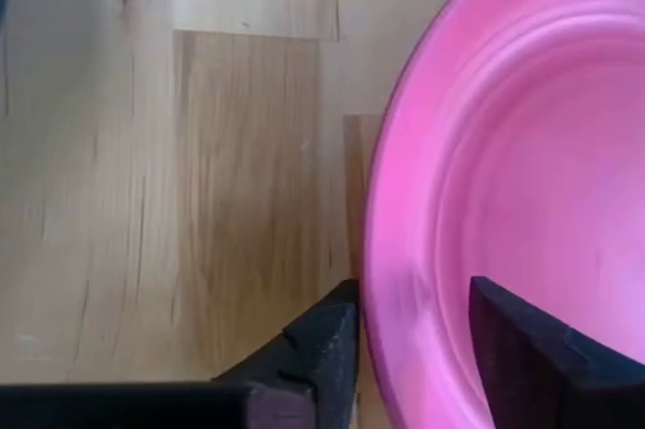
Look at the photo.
Operator question: is the pink plate at pixel x=577, y=172 to the gripper's left in this view? (Y/N) N.
What's the camera's distance to the pink plate at pixel x=577, y=172? About 12.9 centimetres.
